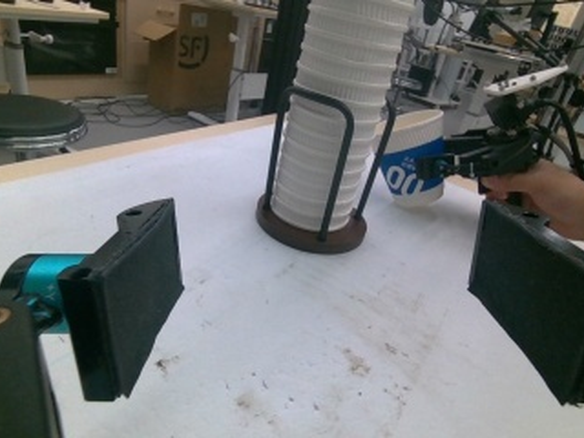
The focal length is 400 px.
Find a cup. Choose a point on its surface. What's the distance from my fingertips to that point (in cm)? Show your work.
Where the fingertips would meet: pixel (326, 240), depth ≈ 11.2 cm
Cup: pixel (417, 130), depth ≈ 41.4 cm
Ahead = object depth − fingertip depth = 41.4 − 11.2 = 30.2 cm
Right of the fingertips ≈ 12.4 cm
Down from the fingertips ≈ -9.7 cm
Total distance = √(ahead² + right² + down²) = √(30.2² + 12.4² + (-9.7)²) = 34.1 cm
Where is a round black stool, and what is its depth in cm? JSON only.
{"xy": [20, 123], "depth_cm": 96.7}
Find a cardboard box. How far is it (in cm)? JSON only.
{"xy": [192, 48], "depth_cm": 238.6}
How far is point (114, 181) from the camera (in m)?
0.386
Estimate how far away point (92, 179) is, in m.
0.380
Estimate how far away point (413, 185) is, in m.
0.438
